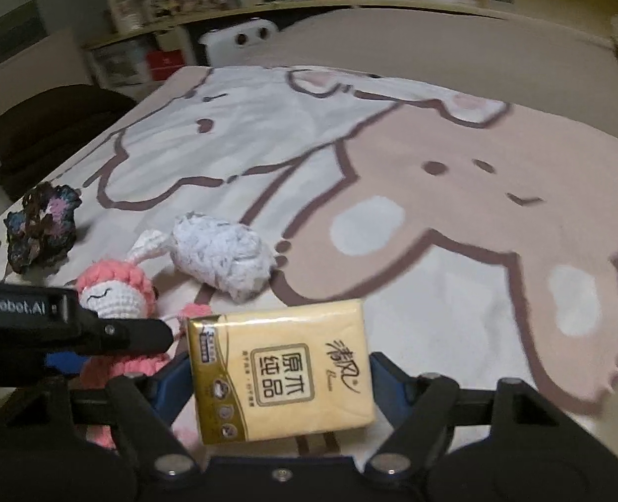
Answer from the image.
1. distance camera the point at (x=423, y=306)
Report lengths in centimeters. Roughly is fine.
The estimated depth of the point at (x=423, y=306) from the camera is 22 centimeters.
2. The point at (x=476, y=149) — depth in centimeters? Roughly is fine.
As far as I can tell, the point at (x=476, y=149) is 33 centimeters from the camera.
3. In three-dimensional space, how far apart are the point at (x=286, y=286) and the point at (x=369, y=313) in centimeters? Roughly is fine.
The distance of the point at (x=286, y=286) from the point at (x=369, y=313) is about 6 centimeters.
